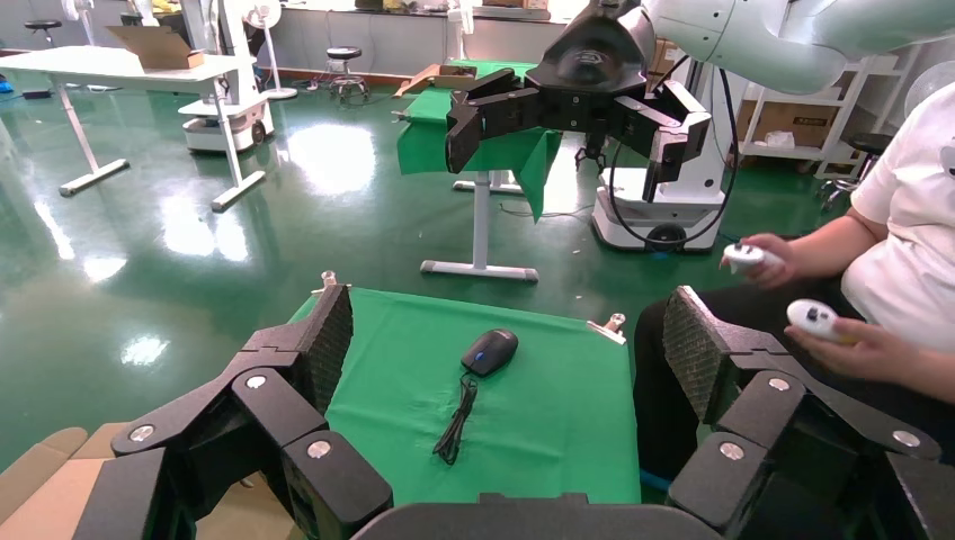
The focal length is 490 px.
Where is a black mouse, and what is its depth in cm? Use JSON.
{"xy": [489, 354], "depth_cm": 73.4}
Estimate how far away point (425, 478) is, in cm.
59.3
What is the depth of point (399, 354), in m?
0.771
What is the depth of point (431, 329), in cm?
83.1
